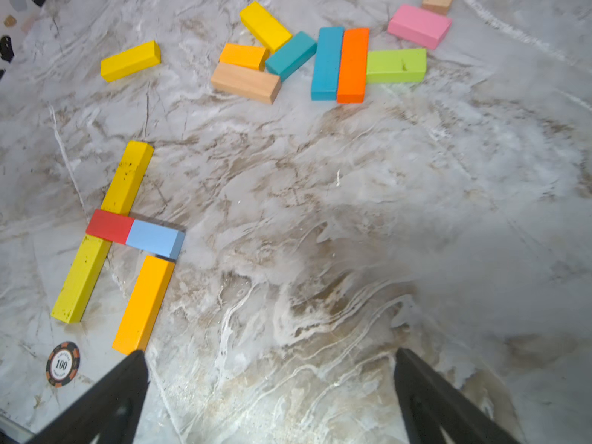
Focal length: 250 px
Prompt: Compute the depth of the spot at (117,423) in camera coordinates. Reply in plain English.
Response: 7.6 centimetres from the camera.

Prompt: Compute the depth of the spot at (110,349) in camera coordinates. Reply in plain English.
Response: 25.0 centimetres from the camera.

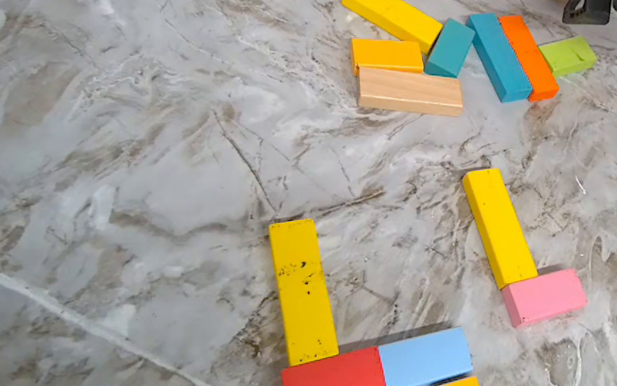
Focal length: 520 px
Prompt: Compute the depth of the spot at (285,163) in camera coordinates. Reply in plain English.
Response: 40.3 centimetres from the camera.

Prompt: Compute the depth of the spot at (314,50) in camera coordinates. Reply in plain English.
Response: 45.3 centimetres from the camera.

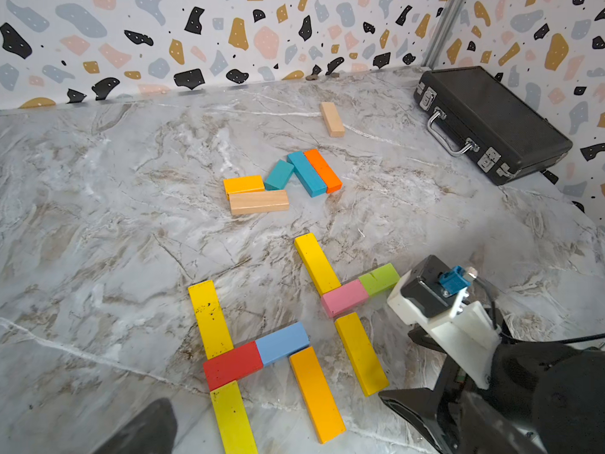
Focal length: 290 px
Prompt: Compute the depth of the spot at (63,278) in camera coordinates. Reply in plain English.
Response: 36.0 centimetres from the camera.

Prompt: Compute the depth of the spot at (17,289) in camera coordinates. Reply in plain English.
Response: 34.5 centimetres from the camera.

